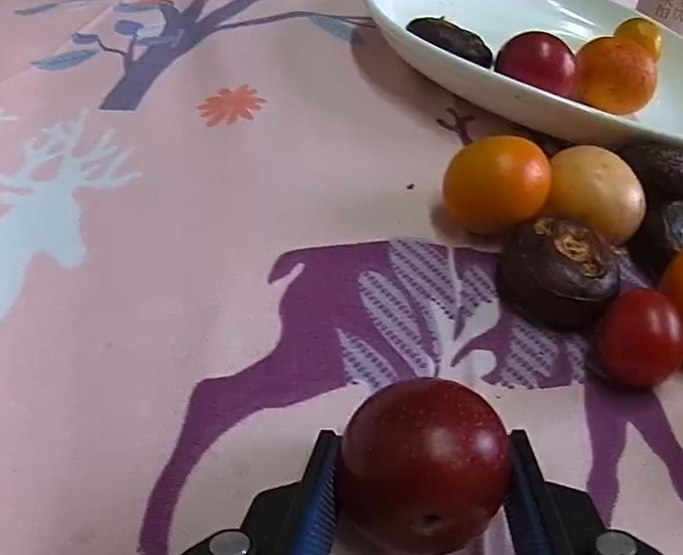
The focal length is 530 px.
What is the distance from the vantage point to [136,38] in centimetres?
30.3

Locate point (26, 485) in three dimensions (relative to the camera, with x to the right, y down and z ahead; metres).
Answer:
(-0.088, 0.053, 0.116)

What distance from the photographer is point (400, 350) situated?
155 mm

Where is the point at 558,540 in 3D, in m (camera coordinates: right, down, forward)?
(0.035, 0.043, 0.074)

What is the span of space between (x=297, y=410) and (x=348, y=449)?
39 millimetres

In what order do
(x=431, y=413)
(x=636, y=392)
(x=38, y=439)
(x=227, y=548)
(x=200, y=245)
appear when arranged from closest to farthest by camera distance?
(x=227, y=548) < (x=431, y=413) < (x=38, y=439) < (x=636, y=392) < (x=200, y=245)

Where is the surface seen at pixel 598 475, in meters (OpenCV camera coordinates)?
(0.071, 0.056, 0.127)

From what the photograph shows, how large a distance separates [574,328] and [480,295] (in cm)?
3.4

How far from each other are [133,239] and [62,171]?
64 mm

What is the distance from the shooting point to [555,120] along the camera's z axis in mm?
207

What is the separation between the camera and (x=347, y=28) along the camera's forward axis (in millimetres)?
312

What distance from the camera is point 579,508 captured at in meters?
0.082

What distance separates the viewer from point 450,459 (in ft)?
0.302

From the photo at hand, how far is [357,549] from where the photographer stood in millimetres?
114

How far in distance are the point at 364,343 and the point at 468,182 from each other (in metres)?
0.065

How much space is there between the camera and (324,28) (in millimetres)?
307

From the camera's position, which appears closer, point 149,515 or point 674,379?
point 149,515

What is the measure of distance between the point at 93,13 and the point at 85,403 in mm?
340

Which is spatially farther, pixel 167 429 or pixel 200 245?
pixel 200 245

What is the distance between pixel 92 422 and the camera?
0.132 metres

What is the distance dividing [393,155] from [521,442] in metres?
0.145

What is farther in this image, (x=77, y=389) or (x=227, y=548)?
(x=77, y=389)

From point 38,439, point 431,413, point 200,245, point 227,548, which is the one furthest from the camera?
point 200,245
